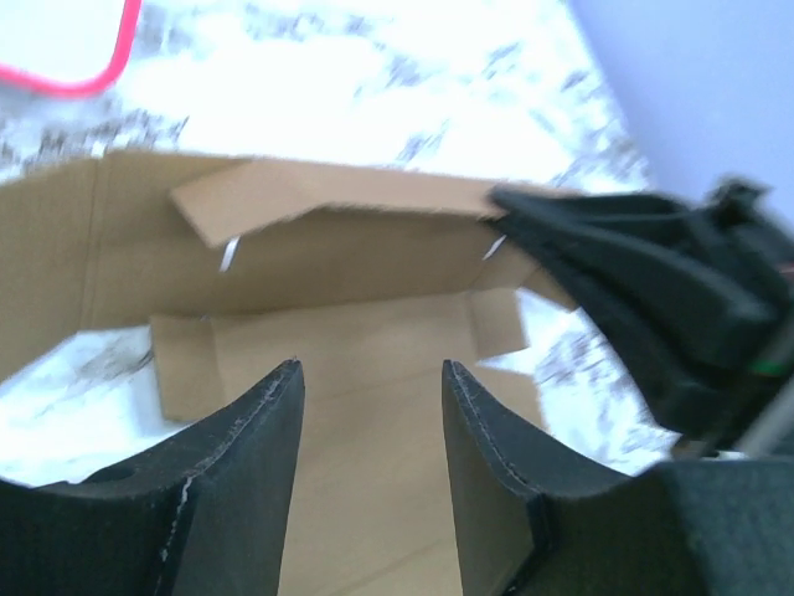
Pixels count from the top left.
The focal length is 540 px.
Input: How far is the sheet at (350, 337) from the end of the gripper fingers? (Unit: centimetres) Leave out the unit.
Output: 15.7
